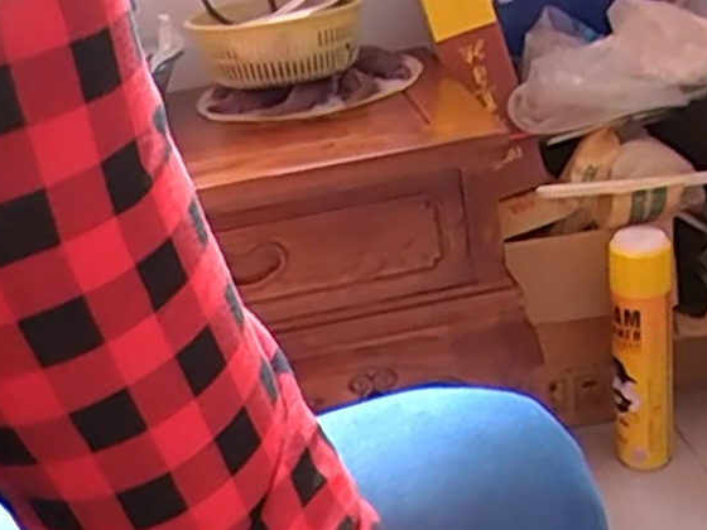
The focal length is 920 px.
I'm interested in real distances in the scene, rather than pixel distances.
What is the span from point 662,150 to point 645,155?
2.6 centimetres

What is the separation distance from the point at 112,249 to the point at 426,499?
17.8 cm

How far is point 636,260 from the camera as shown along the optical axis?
979 mm

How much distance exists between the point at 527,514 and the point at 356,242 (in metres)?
0.62

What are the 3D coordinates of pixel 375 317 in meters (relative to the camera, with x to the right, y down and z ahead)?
(0.023, 0.055, 0.970)

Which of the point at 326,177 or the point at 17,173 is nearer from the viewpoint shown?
the point at 17,173

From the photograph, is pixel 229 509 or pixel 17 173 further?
pixel 229 509

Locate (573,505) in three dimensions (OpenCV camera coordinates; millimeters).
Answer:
(90, 98, 370)

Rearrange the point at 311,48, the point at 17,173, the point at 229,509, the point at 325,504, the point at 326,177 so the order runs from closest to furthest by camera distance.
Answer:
the point at 17,173 < the point at 229,509 < the point at 325,504 < the point at 326,177 < the point at 311,48

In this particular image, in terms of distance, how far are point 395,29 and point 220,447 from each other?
42.13 inches

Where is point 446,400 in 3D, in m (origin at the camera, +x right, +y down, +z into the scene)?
(0.040, 0.058, 0.392)

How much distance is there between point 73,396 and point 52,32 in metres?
0.09

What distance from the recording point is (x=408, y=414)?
38.8 centimetres

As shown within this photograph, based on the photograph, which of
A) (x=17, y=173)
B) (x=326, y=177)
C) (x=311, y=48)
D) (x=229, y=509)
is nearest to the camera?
(x=17, y=173)

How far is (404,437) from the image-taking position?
37.6 cm

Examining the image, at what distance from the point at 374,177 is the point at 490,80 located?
1.181 feet

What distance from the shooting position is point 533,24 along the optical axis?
1.27 metres

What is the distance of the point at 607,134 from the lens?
116.6 centimetres

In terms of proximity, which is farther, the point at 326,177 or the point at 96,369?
the point at 326,177

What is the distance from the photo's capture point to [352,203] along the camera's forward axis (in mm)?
959

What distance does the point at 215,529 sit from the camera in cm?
27.0

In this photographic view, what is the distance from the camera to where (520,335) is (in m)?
0.96

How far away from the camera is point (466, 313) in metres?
0.96
